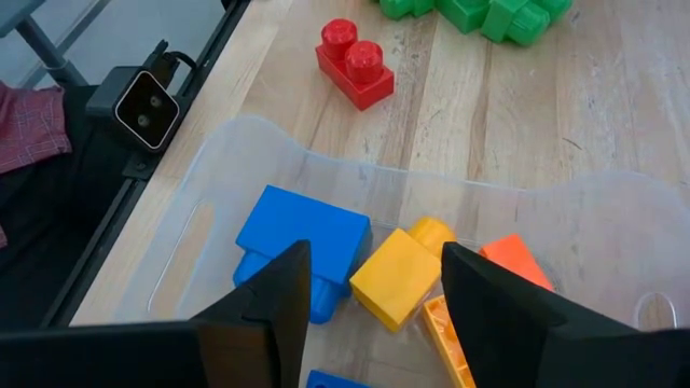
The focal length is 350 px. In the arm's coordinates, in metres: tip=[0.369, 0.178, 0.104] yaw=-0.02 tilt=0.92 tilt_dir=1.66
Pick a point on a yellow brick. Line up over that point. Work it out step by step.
Yellow brick: pixel (405, 268)
Spot straight below the gripper: (389, 305)
Gap right in the picture ≈ 0.010 m
Gap up in the picture ≈ 0.017 m
Picture right, in the arm's axes = (cos(yaw), sin(yaw)) = (cos(-0.02), sin(-0.02)) = (1.000, -0.020)
Picture up, in the arm's axes = (-sin(yaw), cos(yaw)) = (0.020, 1.000)
Move = gap right · picture right + gap up · picture up = 0.010 · (1.000, -0.020) + 0.017 · (0.020, 1.000) = (0.010, 0.017) m
New position = tip + move = (0.369, 0.178) + (0.010, 0.017) = (0.379, 0.195) m
Length of the move = √(0.010² + 0.017²) = 0.01972 m
Lined up before moving (within 0.02 m)? 0.01972 < 0.02, so yes
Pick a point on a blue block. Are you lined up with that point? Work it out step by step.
Blue block: pixel (301, 222)
Spot straight below the gripper: (389, 305)
Gap right in the picture ≈ -0.043 m
Gap up in the picture ≈ 0.043 m
Picture right, in the arm's axes = (cos(yaw), sin(yaw)) = (cos(-0.02), sin(-0.02)) = (1.000, -0.020)
Picture up, in the arm's axes = (-sin(yaw), cos(yaw)) = (0.020, 1.000)
Move = gap right · picture right + gap up · picture up = -0.043 · (1.000, -0.020) + 0.043 · (0.020, 1.000) = (-0.042, 0.044) m
New position = tip + move = (0.369, 0.178) + (-0.042, 0.044) = (0.327, 0.222) m
Length of the move = √((-0.042)² + 0.044²) = 0.061 m
Lined up (within 0.02 m)? 0.061 ≥ 0.02, so no
